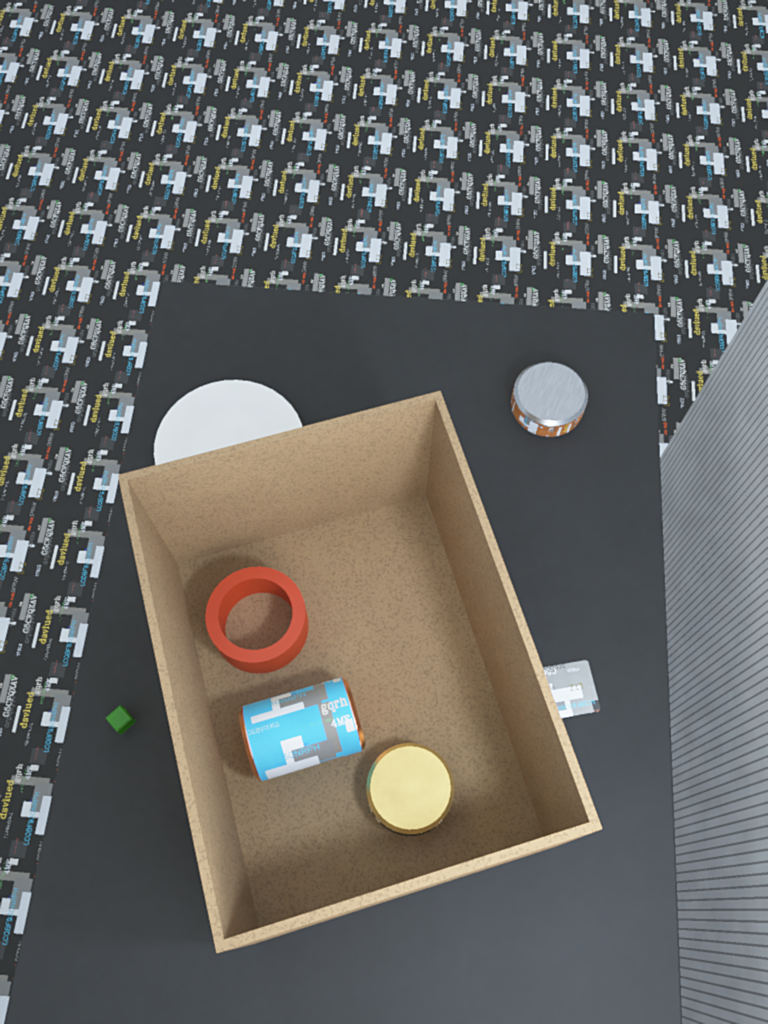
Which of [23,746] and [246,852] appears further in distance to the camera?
[23,746]

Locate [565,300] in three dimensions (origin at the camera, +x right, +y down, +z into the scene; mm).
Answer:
(418, -487, 2162)

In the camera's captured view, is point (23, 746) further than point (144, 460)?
Yes

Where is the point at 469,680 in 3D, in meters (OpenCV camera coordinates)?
(0.089, 0.176, 0.978)

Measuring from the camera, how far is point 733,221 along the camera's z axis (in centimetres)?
225.0

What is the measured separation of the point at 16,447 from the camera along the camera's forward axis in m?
2.015

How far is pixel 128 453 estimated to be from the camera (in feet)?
3.559

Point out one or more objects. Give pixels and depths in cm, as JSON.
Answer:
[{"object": "can", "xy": [301, 729], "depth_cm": 88.6}]

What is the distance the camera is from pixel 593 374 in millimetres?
1125

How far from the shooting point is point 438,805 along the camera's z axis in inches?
35.25

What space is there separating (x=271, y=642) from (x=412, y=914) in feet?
0.992

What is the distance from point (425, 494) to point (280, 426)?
18.7 cm

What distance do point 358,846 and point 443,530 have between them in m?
0.332

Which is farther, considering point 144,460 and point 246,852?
point 144,460

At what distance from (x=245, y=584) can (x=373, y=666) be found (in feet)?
0.522

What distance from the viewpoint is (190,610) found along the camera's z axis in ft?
3.306

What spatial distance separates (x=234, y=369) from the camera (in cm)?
112.9

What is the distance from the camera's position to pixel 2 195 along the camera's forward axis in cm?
228.4
